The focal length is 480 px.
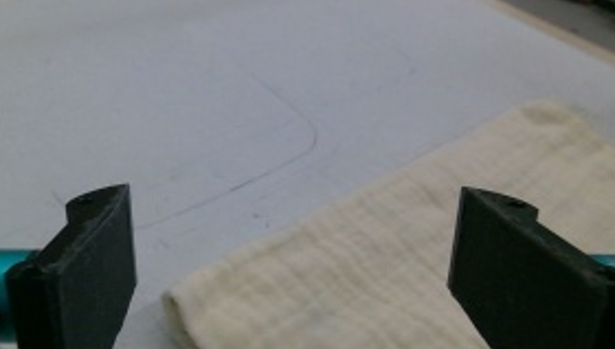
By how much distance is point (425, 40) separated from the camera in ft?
1.35

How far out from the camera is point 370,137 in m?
0.28

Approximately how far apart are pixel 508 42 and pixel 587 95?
83 mm

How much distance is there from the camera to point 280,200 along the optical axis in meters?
0.23

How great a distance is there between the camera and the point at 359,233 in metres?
0.22

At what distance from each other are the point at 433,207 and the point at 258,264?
103 millimetres

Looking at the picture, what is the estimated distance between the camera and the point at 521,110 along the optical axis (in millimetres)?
351

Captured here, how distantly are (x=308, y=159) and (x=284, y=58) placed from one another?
0.348 ft

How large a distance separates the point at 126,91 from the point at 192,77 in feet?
0.14

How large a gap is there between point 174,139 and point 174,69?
6.9 cm

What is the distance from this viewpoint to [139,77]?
273 mm

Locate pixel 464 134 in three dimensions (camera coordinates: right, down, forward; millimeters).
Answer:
(96, -24, 312)

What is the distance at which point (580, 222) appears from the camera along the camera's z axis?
271mm

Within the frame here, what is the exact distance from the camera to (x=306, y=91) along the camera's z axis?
306mm

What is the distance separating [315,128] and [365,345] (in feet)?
0.44

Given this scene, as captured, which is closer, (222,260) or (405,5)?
(222,260)

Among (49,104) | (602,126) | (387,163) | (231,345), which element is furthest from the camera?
(602,126)

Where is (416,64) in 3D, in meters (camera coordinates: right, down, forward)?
(0.080, -0.082, 0.374)

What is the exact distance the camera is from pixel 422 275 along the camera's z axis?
21.3cm

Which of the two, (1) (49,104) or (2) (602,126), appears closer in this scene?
(1) (49,104)

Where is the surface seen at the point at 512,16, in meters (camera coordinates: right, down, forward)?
(0.205, -0.160, 0.517)

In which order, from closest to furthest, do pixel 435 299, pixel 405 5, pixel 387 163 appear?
pixel 435 299 < pixel 387 163 < pixel 405 5

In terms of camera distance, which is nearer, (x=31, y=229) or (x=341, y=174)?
(x=31, y=229)
